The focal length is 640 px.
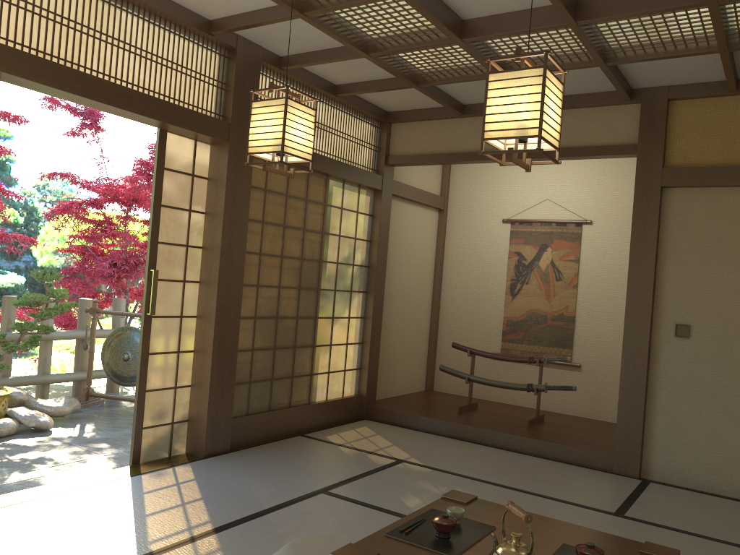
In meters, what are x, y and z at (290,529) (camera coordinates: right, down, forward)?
(-0.42, 1.31, 3.34)

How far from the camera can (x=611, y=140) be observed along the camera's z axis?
5150mm

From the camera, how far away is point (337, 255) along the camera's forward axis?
230 inches

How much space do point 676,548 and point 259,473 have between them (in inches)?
99.1

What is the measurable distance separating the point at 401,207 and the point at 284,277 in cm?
193

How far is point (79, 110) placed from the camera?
7.95 meters

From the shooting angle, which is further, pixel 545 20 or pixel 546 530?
pixel 545 20

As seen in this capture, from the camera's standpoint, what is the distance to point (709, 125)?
15.7 feet

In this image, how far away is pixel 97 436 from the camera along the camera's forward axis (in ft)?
17.2

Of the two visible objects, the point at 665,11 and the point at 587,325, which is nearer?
the point at 665,11

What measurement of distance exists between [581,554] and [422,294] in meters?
4.97

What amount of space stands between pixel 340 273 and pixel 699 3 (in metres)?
3.52

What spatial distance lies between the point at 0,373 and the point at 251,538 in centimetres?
408

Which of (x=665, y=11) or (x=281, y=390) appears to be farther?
(x=281, y=390)

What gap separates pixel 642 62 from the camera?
4450mm

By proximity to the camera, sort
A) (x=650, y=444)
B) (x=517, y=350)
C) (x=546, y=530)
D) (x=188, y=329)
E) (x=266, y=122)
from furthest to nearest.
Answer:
(x=517, y=350), (x=650, y=444), (x=188, y=329), (x=266, y=122), (x=546, y=530)

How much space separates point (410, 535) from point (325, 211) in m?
3.58

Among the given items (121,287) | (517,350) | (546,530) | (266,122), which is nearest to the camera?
(546,530)

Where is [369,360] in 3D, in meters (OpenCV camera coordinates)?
(0.00, 0.80, 6.23)

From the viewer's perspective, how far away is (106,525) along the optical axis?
10.5 feet

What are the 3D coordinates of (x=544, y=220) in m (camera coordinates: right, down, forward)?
(1.84, -0.60, 6.76)

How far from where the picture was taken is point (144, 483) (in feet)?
12.7

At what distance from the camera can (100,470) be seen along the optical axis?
14.4 feet
